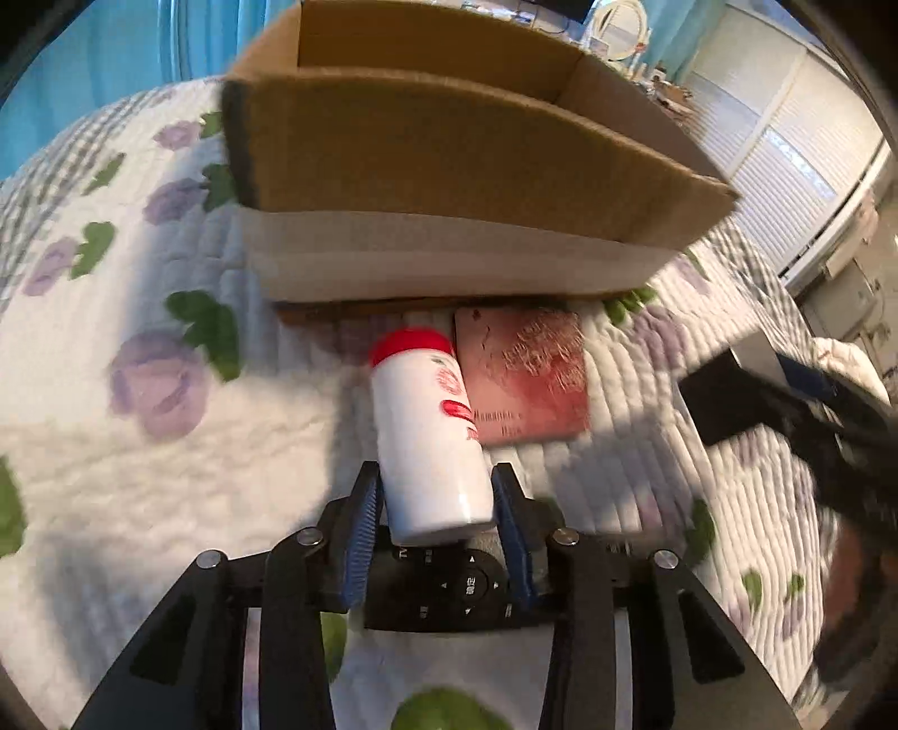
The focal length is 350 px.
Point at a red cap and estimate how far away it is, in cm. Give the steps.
Pixel: (412, 345)
Edges: (371, 350), (449, 339)
Span in the image = √((449 - 371)² + (350 - 339)²) = 79 px
Physical span ≈ 2.9 cm
Depth = focal length × physical span / span in the image = 350 × 2.9 / 79 = 12.8 cm
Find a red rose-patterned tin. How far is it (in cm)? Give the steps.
Pixel: (527, 376)
Edges: (515, 306), (530, 443)
Span in the image = √((530 - 515)² + (443 - 306)²) = 138 px
Physical span ≈ 6.7 cm
Depth = focal length × physical span / span in the image = 350 × 6.7 / 138 = 17.0 cm
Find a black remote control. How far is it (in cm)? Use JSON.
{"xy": [454, 589], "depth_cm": 10.6}
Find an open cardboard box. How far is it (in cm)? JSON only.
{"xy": [449, 157], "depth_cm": 7.4}
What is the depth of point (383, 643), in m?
0.110
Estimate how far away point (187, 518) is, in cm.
9.0
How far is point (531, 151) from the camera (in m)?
0.075
